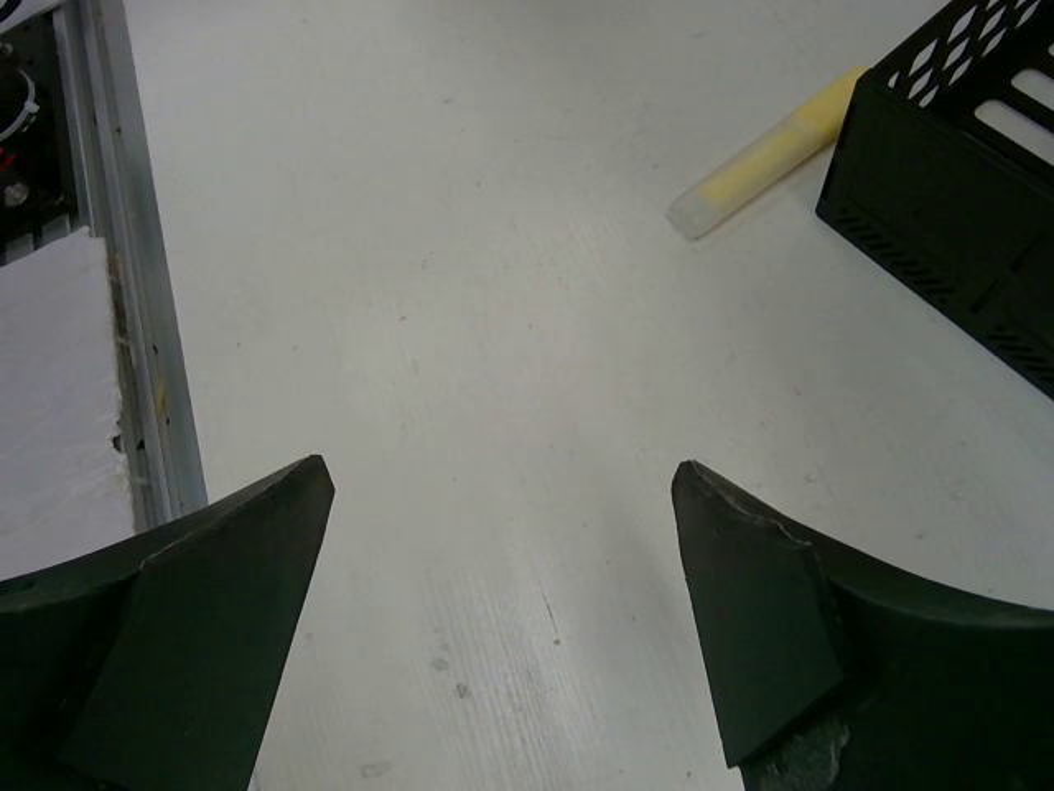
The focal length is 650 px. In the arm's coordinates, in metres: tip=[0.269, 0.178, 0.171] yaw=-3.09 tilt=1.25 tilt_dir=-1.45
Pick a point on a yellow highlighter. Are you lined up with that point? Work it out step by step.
Yellow highlighter: at (811, 127)
Where the gripper would land if lowered vertically: (581, 557)
Offset right in the image: about 0.120 m
Offset up in the image: about 0.199 m
Image right, in the arm's axes = (cos(yaw), sin(yaw)) = (cos(-3.09), sin(-3.09)) = (-0.999, -0.052)
Image up, in the arm's axes = (-sin(yaw), cos(yaw)) = (0.052, -0.999)
Move = offset right * image right + offset up * image up = 0.120 * (-0.999, -0.052) + 0.199 * (0.052, -0.999) = (-0.110, -0.205) m
Target = tip + move = (0.269, 0.178) + (-0.110, -0.205) = (0.159, -0.027) m
Length of the move = sqrt((-0.110)^2 + (-0.205)^2) = 0.233 m
Lined up (within 0.02 m)? 0.233 >= 0.02, so no
